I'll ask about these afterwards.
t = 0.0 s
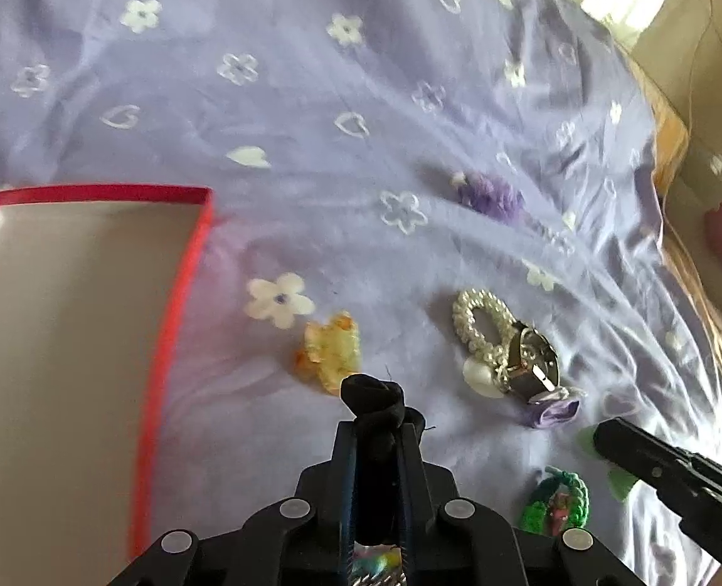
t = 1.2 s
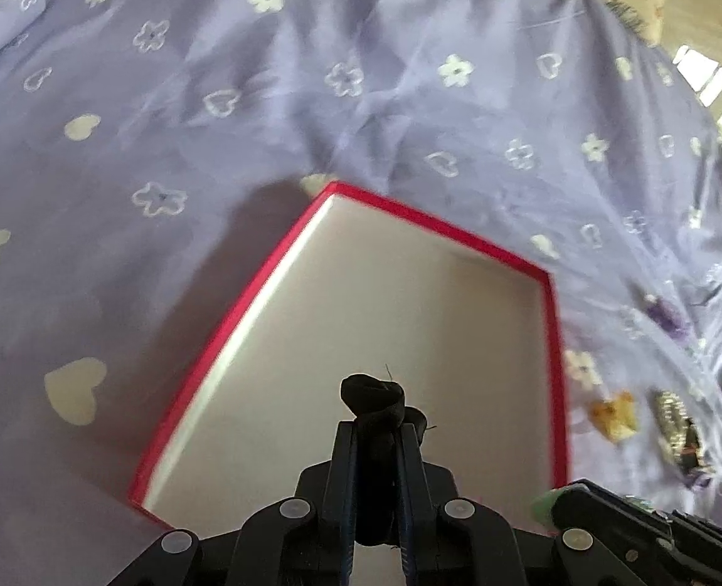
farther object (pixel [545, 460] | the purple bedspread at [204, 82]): purple bedspread at [204, 82]
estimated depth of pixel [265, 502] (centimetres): 16.1
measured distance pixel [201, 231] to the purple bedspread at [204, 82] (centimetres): 21.1
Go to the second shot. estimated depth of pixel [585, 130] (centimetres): 46.7
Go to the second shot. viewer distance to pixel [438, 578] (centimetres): 5.9
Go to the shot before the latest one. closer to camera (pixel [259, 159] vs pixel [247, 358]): pixel [247, 358]
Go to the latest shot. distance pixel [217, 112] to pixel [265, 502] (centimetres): 34.4
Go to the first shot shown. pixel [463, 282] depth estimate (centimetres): 30.8
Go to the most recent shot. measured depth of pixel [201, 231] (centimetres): 25.3
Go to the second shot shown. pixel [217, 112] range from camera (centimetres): 33.7
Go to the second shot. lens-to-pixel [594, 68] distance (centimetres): 42.4
